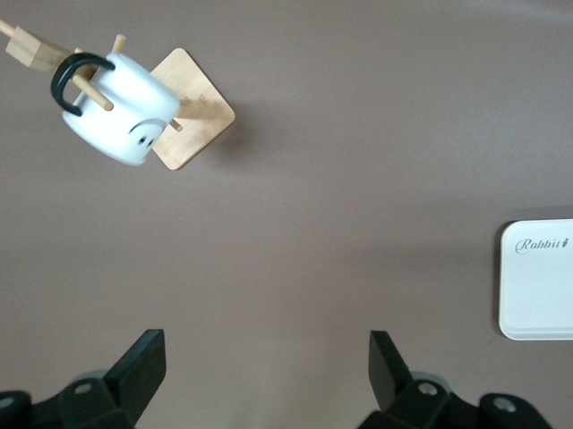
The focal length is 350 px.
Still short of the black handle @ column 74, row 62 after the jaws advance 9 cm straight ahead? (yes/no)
yes
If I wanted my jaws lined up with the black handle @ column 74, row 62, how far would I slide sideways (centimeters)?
left by 18.7 cm
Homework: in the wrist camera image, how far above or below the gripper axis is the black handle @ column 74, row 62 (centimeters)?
up by 19.2 cm
